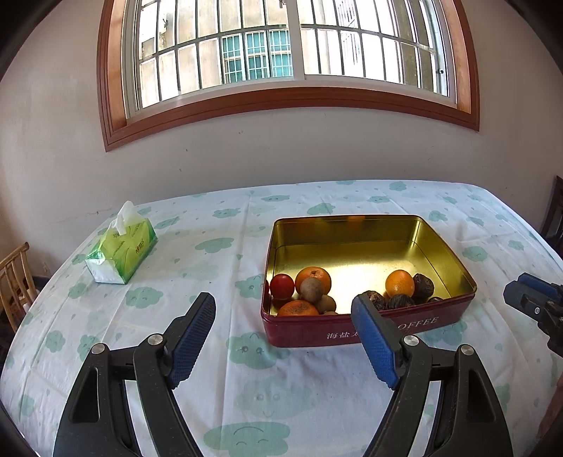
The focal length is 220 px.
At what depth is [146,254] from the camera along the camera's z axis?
0.354 metres

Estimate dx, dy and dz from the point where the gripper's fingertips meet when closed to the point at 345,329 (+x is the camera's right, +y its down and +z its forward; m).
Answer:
(0.056, 0.048, 0.047)

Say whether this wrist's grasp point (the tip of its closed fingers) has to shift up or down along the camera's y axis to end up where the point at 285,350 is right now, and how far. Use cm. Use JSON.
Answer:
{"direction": "down", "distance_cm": 7.7}

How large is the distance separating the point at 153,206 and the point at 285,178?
43.4cm

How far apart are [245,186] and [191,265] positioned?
0.450 metres

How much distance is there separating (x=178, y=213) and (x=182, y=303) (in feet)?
1.037

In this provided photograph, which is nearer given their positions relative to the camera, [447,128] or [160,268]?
[160,268]

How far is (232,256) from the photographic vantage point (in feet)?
1.100

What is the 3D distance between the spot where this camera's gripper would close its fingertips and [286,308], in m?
0.080

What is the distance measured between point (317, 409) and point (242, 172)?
68.1cm

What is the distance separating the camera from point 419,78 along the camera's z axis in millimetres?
659

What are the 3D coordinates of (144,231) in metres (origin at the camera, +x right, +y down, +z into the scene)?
(-0.262, -0.013, 0.347)

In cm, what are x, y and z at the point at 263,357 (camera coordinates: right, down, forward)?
(-1.9, 11.8, 18.9)

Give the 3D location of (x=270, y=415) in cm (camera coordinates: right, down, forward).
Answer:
(-1.1, 15.0, 13.8)

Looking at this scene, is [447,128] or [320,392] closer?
[320,392]

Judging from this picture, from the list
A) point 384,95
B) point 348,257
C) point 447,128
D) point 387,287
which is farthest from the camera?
point 447,128

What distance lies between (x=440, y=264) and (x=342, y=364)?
199 mm

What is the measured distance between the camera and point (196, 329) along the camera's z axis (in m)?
0.083

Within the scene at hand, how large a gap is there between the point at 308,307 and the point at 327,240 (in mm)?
156

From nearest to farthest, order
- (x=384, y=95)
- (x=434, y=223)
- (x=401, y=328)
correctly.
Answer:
(x=401, y=328) → (x=434, y=223) → (x=384, y=95)

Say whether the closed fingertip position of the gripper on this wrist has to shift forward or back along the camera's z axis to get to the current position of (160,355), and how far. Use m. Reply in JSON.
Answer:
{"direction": "back", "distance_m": 0.070}

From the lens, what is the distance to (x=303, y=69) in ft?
1.936

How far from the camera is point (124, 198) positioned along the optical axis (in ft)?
2.334

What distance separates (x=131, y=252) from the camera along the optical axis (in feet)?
0.989

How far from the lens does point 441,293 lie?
0.741ft

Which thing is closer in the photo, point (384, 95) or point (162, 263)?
point (162, 263)

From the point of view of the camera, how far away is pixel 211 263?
324 millimetres
